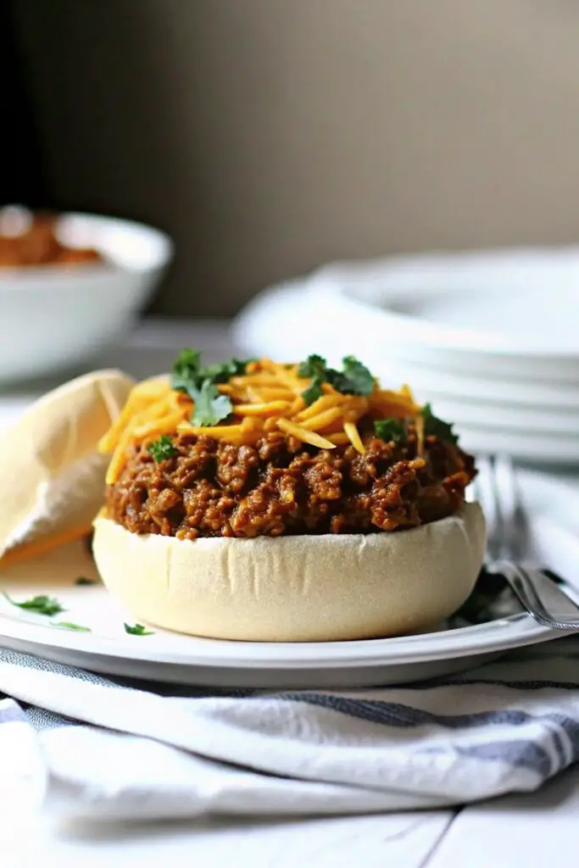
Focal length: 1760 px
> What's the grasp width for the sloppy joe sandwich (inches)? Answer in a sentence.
It's about 4.0 inches across.
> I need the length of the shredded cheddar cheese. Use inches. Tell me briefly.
3.3 inches end to end.
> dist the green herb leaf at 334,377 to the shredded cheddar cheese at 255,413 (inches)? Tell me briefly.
Straight line: 1.2 inches.
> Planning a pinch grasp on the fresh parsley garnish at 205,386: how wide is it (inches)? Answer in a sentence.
I'd say 0.8 inches.
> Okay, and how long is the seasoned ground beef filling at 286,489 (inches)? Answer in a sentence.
I'd guess 3.8 inches.
